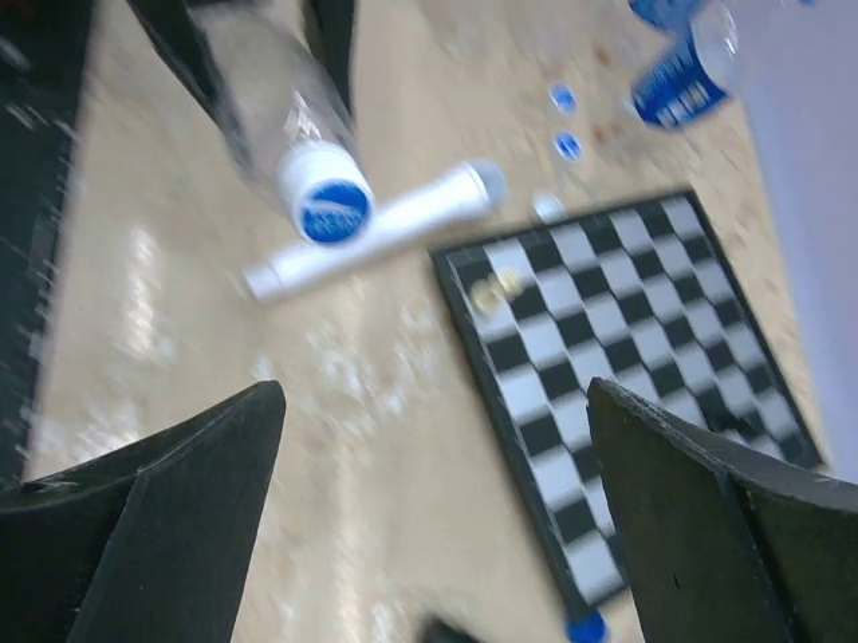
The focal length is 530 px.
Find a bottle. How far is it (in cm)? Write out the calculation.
Position in the image: (282, 113)
Edges: (228, 142), (339, 99)
Size in pixels = sqrt((339 - 228)**2 + (142 - 99)**2) = 119 px
Physical size ~ 4.6 cm
Distance = focal length * physical size / size in pixels = 530 * 4.6 / 119 = 20.5 cm
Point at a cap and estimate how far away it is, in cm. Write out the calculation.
Position in the image: (323, 188)
Edges: (298, 146), (350, 238)
Size in pixels = sqrt((350 - 298)**2 + (238 - 146)**2) = 106 px
Physical size ~ 3.5 cm
Distance = focal length * physical size / size in pixels = 530 * 3.5 / 106 = 17.5 cm
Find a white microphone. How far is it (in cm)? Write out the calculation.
Position in the image: (472, 188)
Edges: (253, 295), (503, 176)
Size in pixels = sqrt((503 - 253)**2 + (295 - 176)**2) = 277 px
Physical size ~ 22.6 cm
Distance = focal length * physical size / size in pixels = 530 * 22.6 / 277 = 43.2 cm
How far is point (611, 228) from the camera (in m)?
0.504
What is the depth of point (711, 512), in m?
0.083
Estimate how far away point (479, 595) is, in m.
0.393
